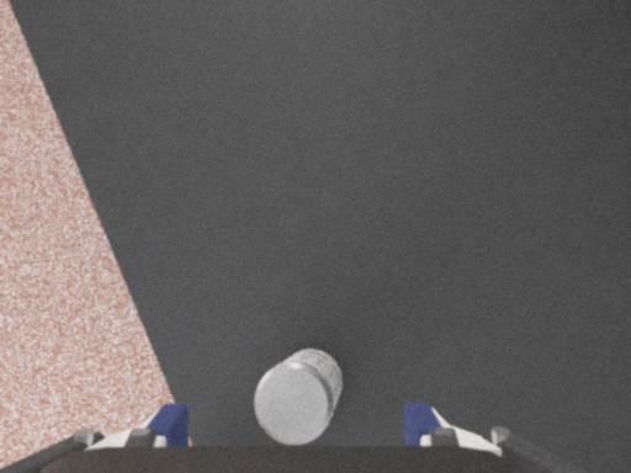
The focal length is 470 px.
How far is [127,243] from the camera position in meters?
0.556

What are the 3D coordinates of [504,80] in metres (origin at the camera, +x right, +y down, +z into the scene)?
(0.211, -0.174, 0.527)

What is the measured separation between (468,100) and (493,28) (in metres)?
0.089

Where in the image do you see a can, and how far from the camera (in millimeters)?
(298,397), 388 millimeters

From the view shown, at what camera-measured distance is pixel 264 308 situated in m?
0.525

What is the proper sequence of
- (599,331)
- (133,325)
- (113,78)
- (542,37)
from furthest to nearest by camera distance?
1. (133,325)
2. (113,78)
3. (542,37)
4. (599,331)

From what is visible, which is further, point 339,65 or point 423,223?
point 339,65

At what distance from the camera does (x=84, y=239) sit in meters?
1.460

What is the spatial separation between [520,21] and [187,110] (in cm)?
39.8

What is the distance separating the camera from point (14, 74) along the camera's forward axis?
1.572 metres

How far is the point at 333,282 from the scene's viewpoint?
0.520 metres

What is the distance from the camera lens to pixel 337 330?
0.512m

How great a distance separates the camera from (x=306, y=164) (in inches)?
21.34

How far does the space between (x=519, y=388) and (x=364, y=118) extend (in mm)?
333

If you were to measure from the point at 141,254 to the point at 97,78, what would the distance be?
0.233 meters

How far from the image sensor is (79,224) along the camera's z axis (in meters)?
1.469

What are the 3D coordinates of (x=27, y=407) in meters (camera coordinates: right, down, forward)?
(-0.857, 0.509, 1.408)
